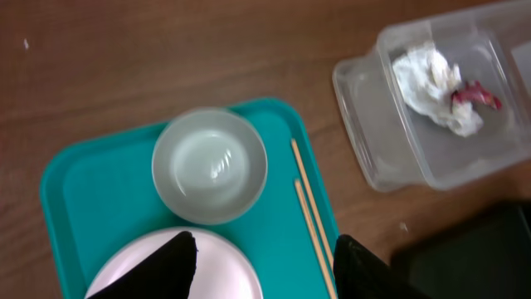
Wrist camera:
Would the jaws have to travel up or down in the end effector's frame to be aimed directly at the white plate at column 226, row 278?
Move down.
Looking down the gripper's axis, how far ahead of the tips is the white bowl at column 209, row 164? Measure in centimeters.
About 21.4 centimeters, forward only.
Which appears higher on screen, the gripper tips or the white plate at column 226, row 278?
In the picture, the gripper tips appear higher than the white plate at column 226, row 278.
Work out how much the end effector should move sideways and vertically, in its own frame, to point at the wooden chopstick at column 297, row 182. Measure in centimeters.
You'd move 4.0 centimeters right and 11.8 centimeters down.
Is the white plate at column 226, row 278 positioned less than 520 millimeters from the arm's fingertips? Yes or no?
Yes.
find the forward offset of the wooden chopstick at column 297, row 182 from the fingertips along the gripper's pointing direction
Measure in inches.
Approx. 8.8 inches.
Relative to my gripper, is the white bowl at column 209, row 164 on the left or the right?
It's left for the white bowl at column 209, row 164.
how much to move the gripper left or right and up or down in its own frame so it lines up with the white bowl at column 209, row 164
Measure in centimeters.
It's 6.8 centimeters left and 8.7 centimeters down.
